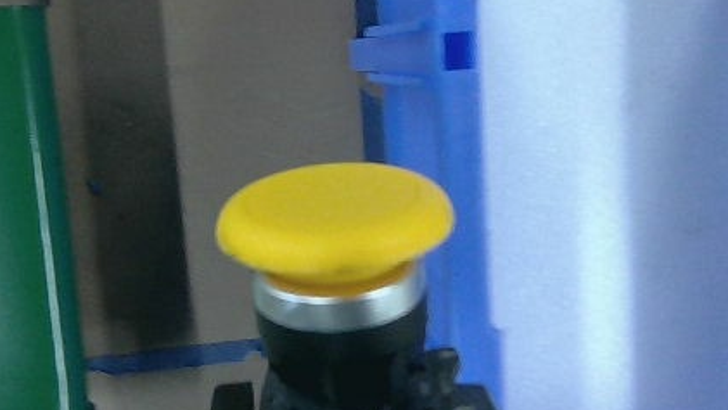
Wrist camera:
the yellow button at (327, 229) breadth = 1.6 inches
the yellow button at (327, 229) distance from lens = 5.3 inches
